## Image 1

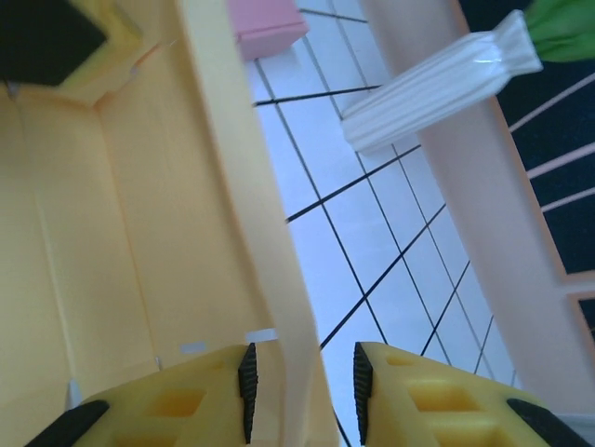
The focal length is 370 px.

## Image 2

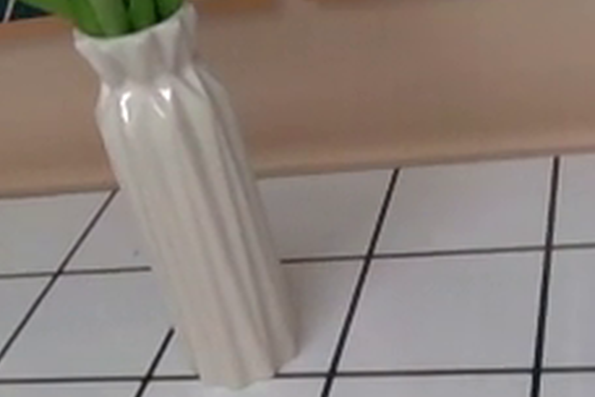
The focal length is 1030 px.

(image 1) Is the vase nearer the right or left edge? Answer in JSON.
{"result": "right"}

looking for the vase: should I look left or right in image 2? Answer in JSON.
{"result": "left"}

